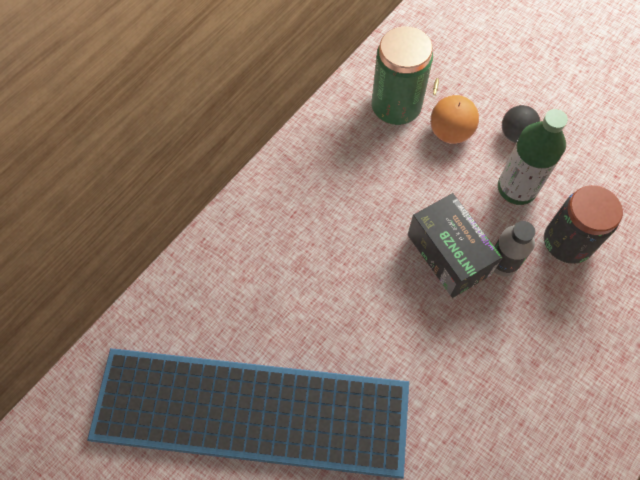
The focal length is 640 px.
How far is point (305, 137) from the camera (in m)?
1.09
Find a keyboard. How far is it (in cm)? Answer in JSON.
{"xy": [253, 412], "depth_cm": 89.0}
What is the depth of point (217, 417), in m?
0.89
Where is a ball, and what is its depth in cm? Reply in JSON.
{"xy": [518, 121], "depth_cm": 103.3}
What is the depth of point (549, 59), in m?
1.15
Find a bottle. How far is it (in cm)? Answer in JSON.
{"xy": [514, 247], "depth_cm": 90.6}
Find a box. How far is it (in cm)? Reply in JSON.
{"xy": [453, 245], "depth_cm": 92.7}
